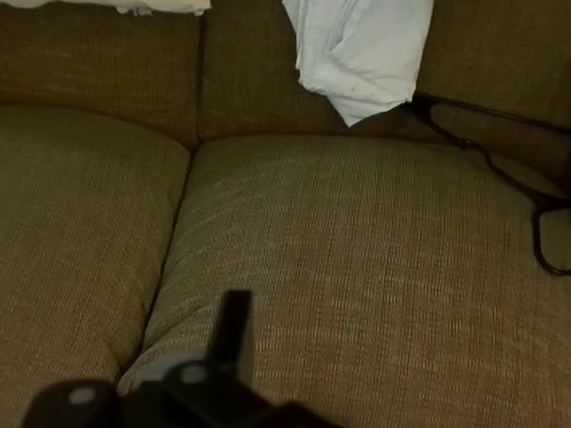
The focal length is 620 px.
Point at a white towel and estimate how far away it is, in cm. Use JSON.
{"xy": [358, 3], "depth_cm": 70.3}
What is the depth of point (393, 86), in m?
0.774
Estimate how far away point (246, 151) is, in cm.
84.3
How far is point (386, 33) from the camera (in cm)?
73.5
